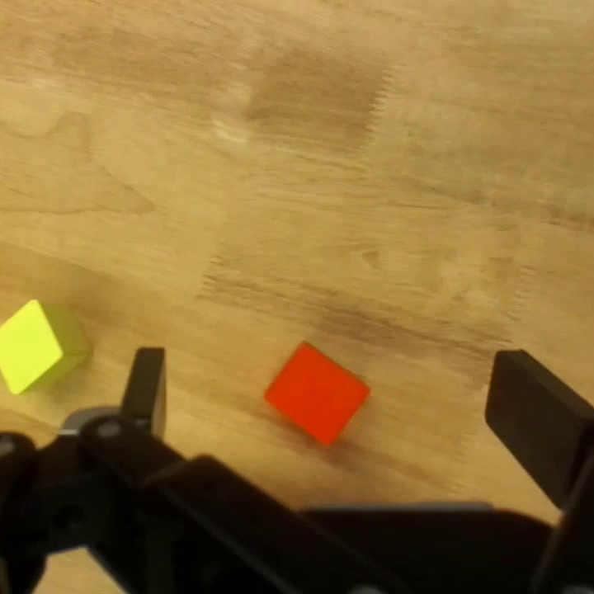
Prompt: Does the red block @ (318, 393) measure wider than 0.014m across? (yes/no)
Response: yes

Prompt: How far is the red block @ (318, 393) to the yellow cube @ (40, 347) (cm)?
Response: A straight line from the red block @ (318, 393) to the yellow cube @ (40, 347) would be 11.7cm long.

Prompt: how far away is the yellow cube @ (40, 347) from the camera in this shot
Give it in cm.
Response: The estimated depth of the yellow cube @ (40, 347) from the camera is 25.6cm.

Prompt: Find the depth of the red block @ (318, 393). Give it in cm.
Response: The red block @ (318, 393) appears at a camera distance of 24.1cm.

